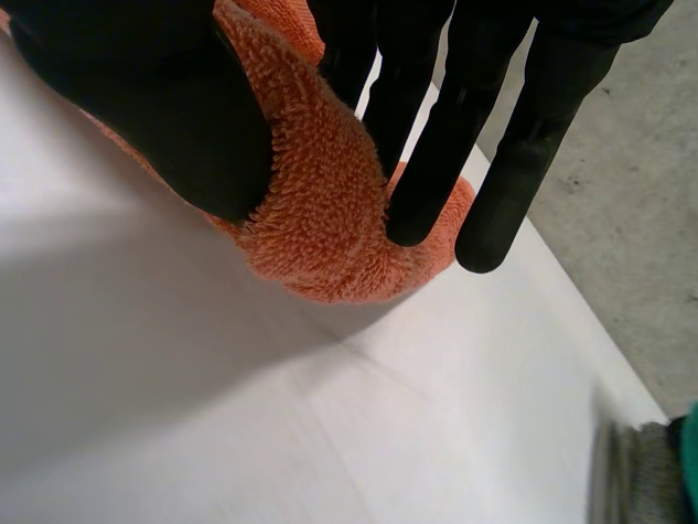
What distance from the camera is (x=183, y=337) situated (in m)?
0.15

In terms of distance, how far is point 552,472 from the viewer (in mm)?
273

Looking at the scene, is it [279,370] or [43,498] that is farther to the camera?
[279,370]

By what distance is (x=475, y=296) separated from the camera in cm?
33.4

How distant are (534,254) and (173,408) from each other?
498mm

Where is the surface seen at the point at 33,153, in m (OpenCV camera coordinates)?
(-0.107, -0.037, 0.145)

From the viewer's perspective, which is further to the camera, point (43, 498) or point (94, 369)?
point (94, 369)

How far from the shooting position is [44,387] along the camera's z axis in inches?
4.46

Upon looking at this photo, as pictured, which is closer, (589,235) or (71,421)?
(71,421)

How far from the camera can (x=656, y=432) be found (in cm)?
36.3

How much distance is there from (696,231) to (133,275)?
62.6cm

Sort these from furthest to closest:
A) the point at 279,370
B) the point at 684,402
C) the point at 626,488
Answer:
the point at 684,402, the point at 626,488, the point at 279,370

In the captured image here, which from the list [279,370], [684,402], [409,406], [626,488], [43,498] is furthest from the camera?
[684,402]

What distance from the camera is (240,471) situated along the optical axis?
137mm

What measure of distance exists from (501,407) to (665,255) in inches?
16.72

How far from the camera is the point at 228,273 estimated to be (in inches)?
6.96

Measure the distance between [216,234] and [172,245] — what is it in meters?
0.02

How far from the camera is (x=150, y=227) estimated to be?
162mm

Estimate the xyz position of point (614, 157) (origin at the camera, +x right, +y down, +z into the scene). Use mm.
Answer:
(343, -135, 556)

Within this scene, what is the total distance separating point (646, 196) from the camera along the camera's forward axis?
0.55m

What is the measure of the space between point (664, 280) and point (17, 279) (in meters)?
0.66

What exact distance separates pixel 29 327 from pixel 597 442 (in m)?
0.38

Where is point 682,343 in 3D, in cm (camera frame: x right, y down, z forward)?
(42.7, 10.5, 55.5)
